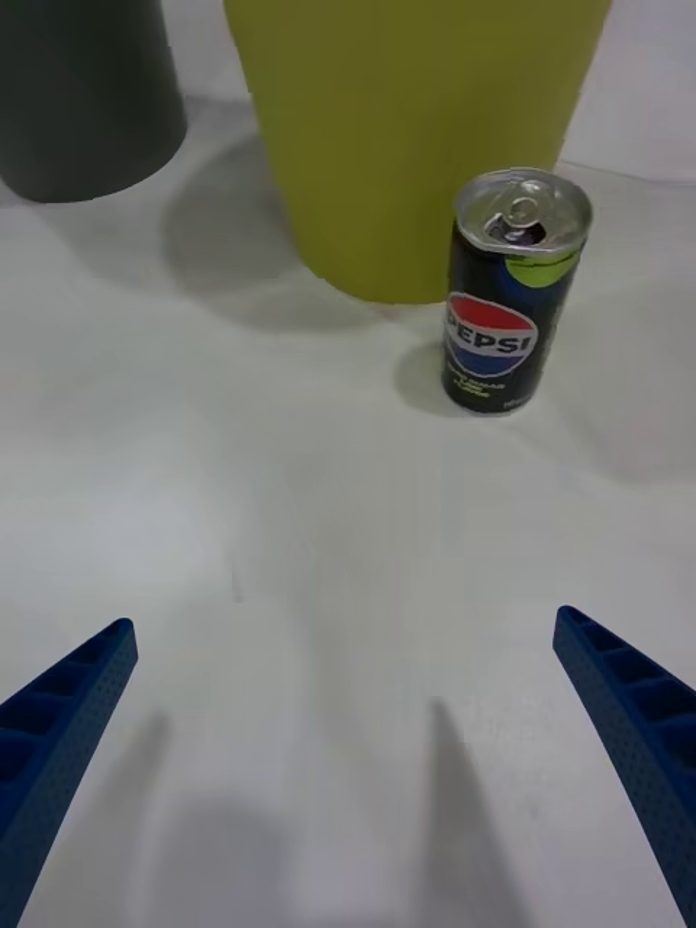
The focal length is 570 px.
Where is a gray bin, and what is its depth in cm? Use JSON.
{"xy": [79, 94], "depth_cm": 36.2}
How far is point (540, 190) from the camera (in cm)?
22.3
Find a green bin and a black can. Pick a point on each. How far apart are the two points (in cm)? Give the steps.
Green bin: at (408, 129), depth ≈ 24.4 cm
Black can: at (508, 295), depth ≈ 22.4 cm
Difference in the image plane ≈ 8.6 cm
Depth difference = 24.4 - 22.4 = 2.0 cm
Total distance = sqrt(difference in the image plane^2 + depth difference^2) = sqrt(8.6^2 + 2.0^2) = 8.8 cm
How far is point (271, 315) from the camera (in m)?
0.343
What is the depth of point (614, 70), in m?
0.448
